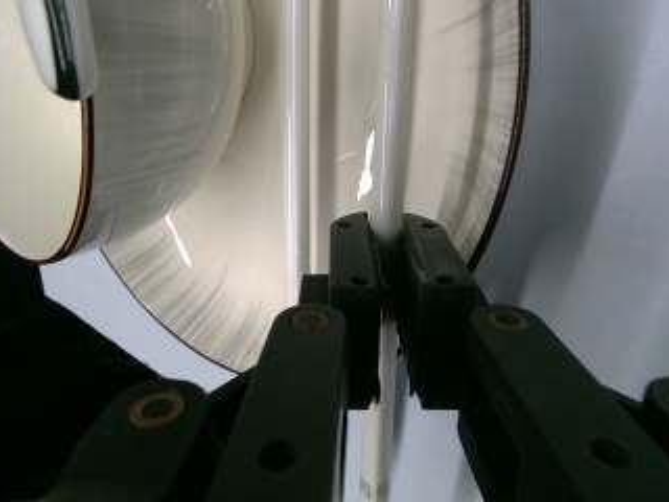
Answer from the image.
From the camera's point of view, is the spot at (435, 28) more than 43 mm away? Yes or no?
Yes.
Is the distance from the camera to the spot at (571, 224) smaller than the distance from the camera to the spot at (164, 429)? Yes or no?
No.
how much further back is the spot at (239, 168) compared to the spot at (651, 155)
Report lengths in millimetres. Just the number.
69
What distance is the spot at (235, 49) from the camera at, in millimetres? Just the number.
108
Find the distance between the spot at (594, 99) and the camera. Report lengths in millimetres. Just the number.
94
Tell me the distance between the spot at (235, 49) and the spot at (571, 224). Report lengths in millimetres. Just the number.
90
